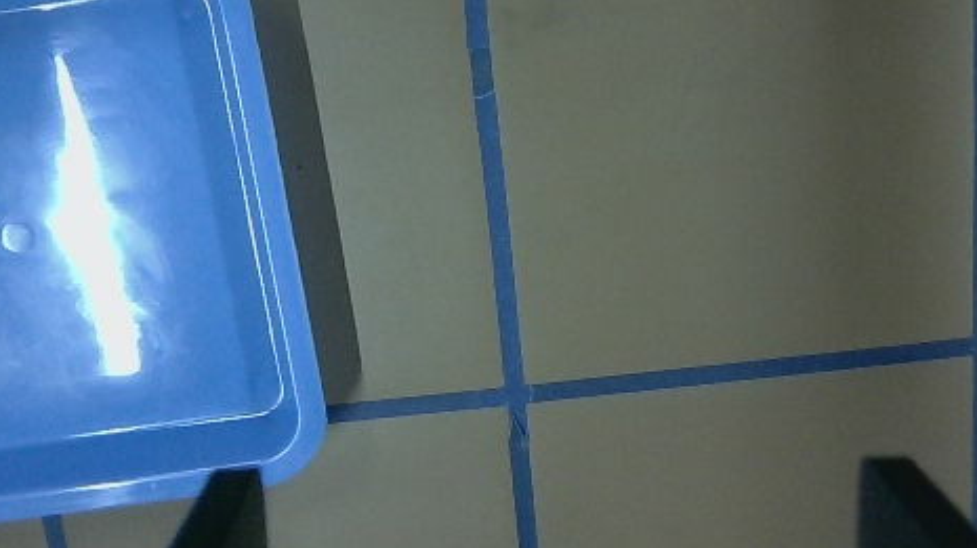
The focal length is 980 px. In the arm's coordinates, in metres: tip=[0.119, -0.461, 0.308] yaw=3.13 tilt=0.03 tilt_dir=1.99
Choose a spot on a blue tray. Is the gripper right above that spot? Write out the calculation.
Blue tray: pixel (55, 305)
Where the gripper would land: (502, 165)
Error right in the image ~ -0.221 m
Error up in the image ~ -0.065 m
Image right, in the arm's axes = (cos(yaw), sin(yaw)) = (cos(3.13), sin(3.13)) = (-1.000, 0.012)
Image up, in the arm's axes = (-sin(yaw), cos(yaw)) = (-0.012, -1.000)
Move = error right * image right + error up * image up = -0.221 * (-1.000, 0.012) + (-0.065) * (-0.012, -1.000) = (0.222, 0.062) m
Goal = tip + move = (0.119, -0.461) + (0.222, 0.062) = (0.341, -0.399) m
Length of the move = sqrt(0.222**2 + 0.062**2) = 0.230 m
Lined up (within 0.02 m)? 0.230 >= 0.02, so no
